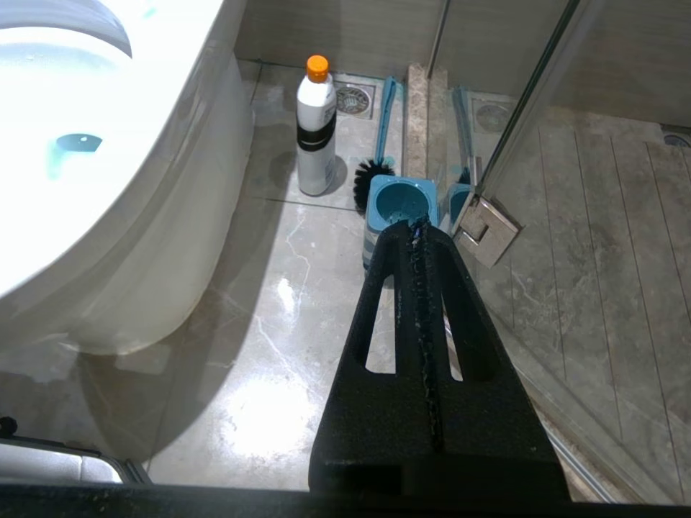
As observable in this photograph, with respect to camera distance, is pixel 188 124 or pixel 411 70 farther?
pixel 411 70

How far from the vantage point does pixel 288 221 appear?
33.29 inches

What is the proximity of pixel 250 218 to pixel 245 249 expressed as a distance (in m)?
0.063

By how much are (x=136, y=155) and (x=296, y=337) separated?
417mm

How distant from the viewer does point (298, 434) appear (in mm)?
680

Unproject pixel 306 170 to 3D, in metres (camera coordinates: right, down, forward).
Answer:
(-0.069, -0.158, 0.827)

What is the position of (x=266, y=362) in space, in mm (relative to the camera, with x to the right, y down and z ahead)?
(-122, 161, 728)

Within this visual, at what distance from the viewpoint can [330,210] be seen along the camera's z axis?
34.10 inches

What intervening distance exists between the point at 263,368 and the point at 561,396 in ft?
1.481

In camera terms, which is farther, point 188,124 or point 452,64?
point 452,64

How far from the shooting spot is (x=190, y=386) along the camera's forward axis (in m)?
0.703

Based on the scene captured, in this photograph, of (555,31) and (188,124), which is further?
(188,124)

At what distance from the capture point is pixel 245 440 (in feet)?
2.199

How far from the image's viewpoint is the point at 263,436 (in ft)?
2.215

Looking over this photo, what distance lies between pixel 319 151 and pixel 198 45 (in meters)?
0.324

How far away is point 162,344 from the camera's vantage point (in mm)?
729

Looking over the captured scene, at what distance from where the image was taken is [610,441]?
26.18 inches
